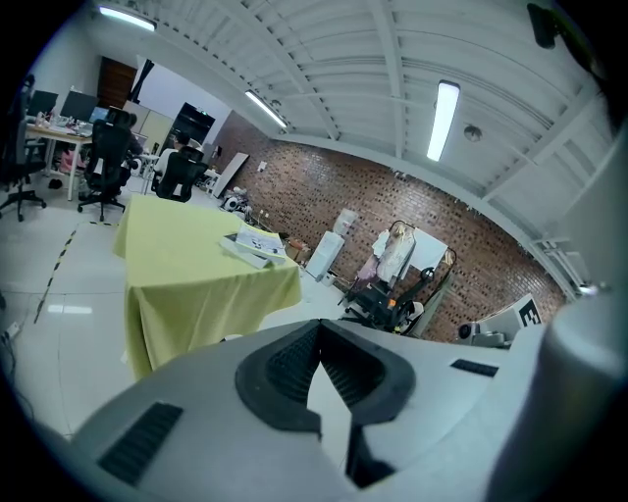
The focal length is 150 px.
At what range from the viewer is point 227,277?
36.9cm

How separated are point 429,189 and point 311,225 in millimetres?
2358

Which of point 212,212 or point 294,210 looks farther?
point 294,210

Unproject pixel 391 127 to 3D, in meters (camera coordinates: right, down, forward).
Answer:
(1.278, -2.084, 1.963)

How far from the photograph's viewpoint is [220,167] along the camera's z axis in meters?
5.108

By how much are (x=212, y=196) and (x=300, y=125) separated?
3339 mm

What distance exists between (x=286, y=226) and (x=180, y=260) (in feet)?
10.281

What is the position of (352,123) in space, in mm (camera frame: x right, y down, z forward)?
(726, -2529, 2396)

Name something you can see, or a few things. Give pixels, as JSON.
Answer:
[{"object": "white board", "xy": [528, 313]}]

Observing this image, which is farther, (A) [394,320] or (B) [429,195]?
(B) [429,195]

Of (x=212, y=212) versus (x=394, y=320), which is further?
(x=394, y=320)

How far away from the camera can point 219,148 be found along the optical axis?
189.76 inches

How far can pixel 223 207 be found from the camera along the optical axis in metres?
3.467

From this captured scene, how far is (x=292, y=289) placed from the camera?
30.17 inches

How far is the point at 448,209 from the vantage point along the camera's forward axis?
1.981 meters

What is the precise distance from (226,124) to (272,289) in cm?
724.0

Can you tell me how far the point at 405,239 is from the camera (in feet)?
6.051

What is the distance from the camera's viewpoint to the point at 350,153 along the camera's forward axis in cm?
284.1
